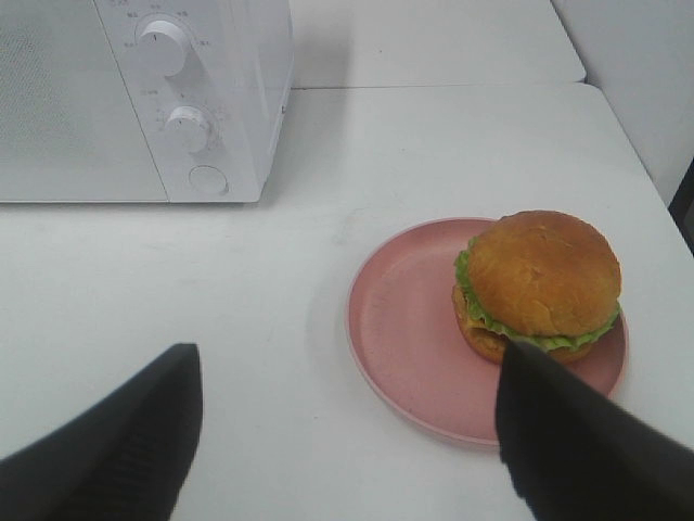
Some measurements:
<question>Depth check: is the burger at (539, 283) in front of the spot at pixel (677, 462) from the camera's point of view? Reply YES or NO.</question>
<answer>NO</answer>
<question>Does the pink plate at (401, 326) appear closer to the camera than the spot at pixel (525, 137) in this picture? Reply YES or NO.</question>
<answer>YES</answer>
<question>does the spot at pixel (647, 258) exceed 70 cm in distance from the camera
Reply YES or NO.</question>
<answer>NO</answer>
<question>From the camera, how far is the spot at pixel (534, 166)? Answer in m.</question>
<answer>0.583 m</answer>
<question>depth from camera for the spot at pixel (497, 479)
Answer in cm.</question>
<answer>35.5 cm</answer>
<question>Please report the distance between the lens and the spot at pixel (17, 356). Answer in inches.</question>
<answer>17.5 in</answer>
